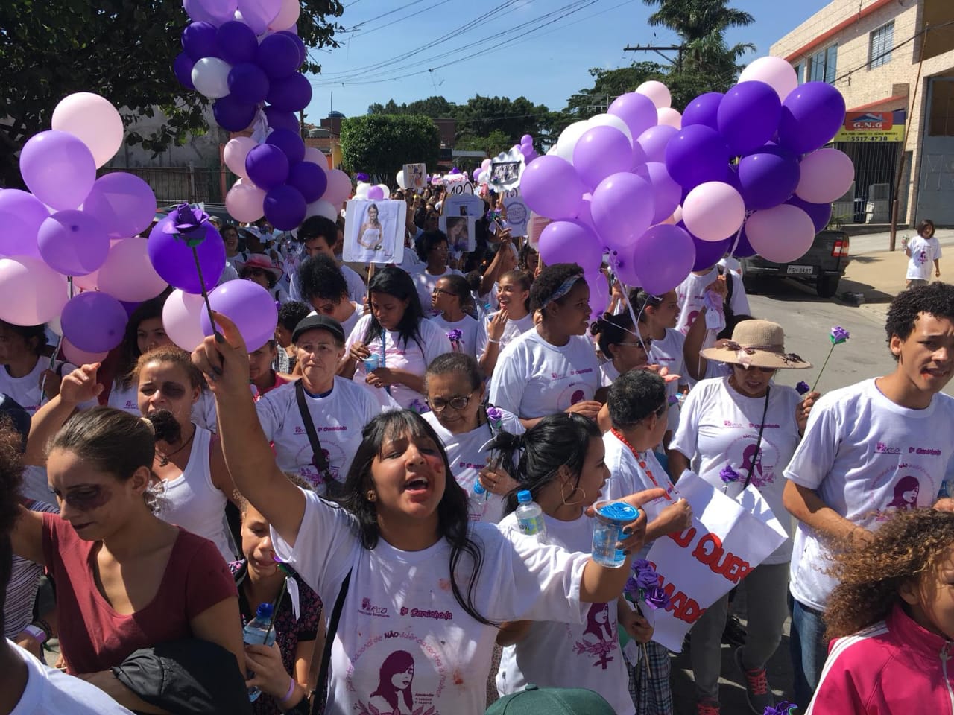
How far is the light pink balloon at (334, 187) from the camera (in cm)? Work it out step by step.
Endpoints: (341, 170), (333, 205)
True size ≈ 35.1 cm
Apparent size = √((341 − 333)² + (205 − 170)²) = 36 px
Focal length ≈ 780 px
Distance = focal length × true size ÷ apparent size = 780 × 35.1 ÷ 36 = 760.5 cm
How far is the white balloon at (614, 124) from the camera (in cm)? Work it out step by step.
Endpoints: (587, 121), (633, 139)
True size ≈ 35.1 cm
Apparent size = √((633 − 587)² + (139 − 121)²) = 49 px
Distance = focal length × true size ÷ apparent size = 780 × 35.1 ÷ 49 = 558.7 cm
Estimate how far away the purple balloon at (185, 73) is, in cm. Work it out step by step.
Endpoints: (184, 52), (186, 88)
True size ≈ 33.3 cm
Apparent size = √((186 − 184)² + (88 − 52)²) = 36 px
Distance = focal length × true size ÷ apparent size = 780 × 33.3 ÷ 36 = 721.5 cm
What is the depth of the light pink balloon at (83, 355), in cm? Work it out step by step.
Endpoints: (60, 344), (104, 359)
True size ≈ 22.6 cm
Apparent size = √((104 − 60)² + (359 − 344)²) = 46 px
Distance = focal length × true size ÷ apparent size = 780 × 22.6 ÷ 46 = 383.2 cm
